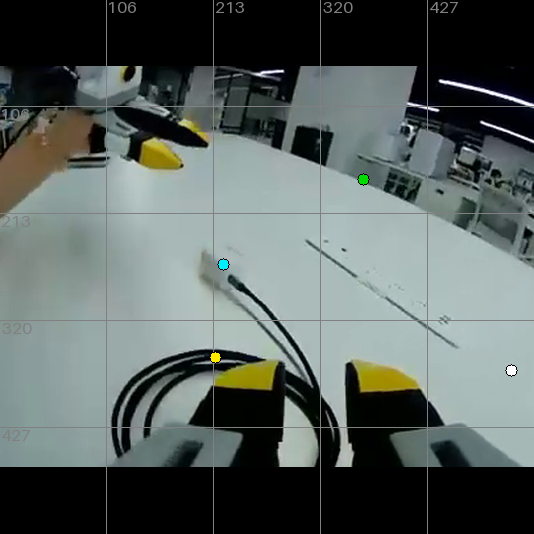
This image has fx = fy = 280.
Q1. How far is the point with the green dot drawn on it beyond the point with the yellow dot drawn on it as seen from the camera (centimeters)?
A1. 280.2cm

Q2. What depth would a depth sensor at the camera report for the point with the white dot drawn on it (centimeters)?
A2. 22.5cm

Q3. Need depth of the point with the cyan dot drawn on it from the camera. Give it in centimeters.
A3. 31.5cm

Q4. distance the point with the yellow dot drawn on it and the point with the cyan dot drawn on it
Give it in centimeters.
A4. 11.7cm

